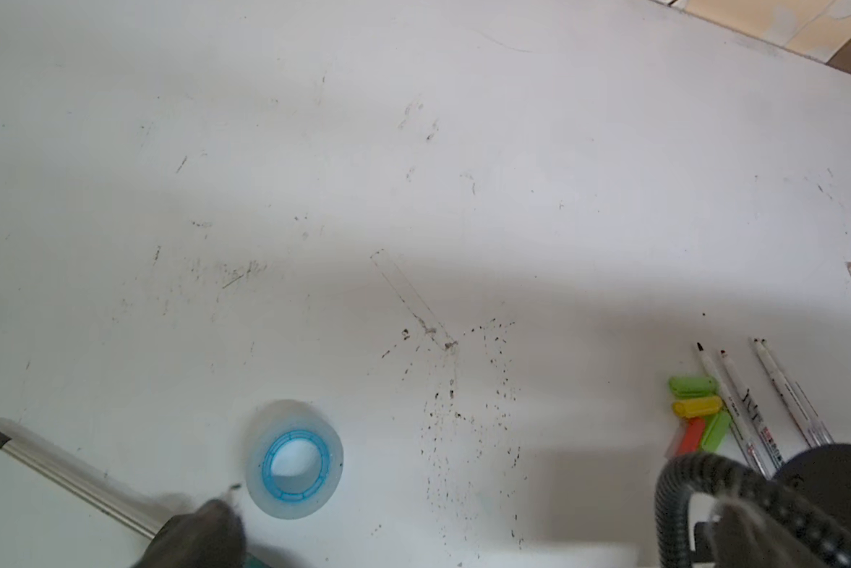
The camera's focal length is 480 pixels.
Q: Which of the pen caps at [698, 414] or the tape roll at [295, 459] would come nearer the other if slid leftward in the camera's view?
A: the pen caps
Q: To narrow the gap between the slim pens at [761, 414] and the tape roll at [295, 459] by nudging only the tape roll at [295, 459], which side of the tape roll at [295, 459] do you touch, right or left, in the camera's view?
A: left
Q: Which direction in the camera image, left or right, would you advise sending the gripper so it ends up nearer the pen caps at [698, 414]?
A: right
